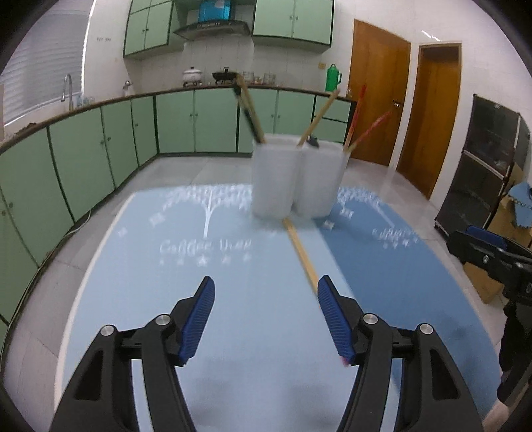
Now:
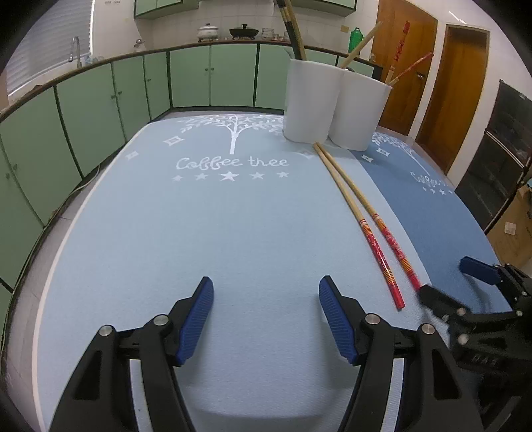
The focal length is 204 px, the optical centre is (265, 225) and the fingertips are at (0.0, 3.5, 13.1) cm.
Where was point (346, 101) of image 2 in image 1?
[306, 176]
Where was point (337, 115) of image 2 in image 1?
[298, 190]
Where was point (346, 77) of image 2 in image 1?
[304, 156]
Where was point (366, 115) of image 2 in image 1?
[326, 186]
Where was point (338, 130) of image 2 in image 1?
[301, 202]
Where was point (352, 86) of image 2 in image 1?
[311, 163]
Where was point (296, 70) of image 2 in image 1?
[259, 154]
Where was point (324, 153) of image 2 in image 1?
[288, 226]
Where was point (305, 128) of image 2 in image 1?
[269, 205]
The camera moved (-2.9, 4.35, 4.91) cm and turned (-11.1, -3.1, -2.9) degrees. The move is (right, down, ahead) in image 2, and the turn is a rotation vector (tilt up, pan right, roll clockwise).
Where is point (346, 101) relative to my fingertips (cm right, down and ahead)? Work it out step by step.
Same point in image 1: (306, 176)
Lens distortion: too large to triangulate
Depth ≈ 22.5 cm
Right of the camera ≈ 11.1 cm
Down from the camera ≈ -17.1 cm
From the fingertips = (right, down, depth) - fingertips = (11.1, -17.1, 22.5) - (0.0, 3.5, 13.1) = (11.1, -20.6, 9.4) cm
Between the fingers? no
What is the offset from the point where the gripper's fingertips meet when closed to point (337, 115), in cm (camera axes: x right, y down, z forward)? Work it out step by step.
Same point in image 1: (298, 190)
Lens distortion: too large to triangulate
Depth ≈ 25.0 cm
Right of the camera ≈ 10.3 cm
Down from the camera ≈ -15.9 cm
From the fingertips = (right, down, depth) - fingertips = (10.3, -15.9, 25.0) - (0.0, 3.5, 13.1) = (10.3, -19.4, 11.9) cm
Between the fingers? no
